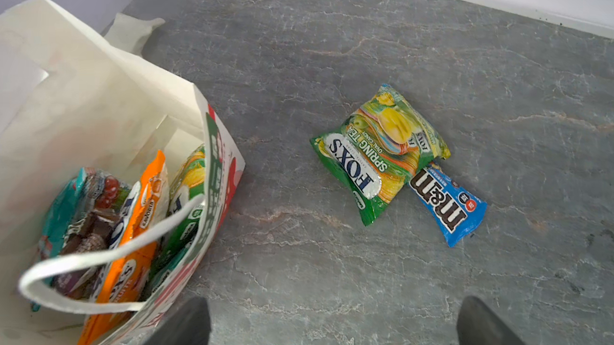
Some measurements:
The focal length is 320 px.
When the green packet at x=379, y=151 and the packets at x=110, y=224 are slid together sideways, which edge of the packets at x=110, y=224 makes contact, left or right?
right
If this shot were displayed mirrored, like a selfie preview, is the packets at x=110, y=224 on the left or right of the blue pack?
right
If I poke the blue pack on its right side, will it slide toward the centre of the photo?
yes
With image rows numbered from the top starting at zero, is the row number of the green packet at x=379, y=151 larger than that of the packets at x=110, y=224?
no
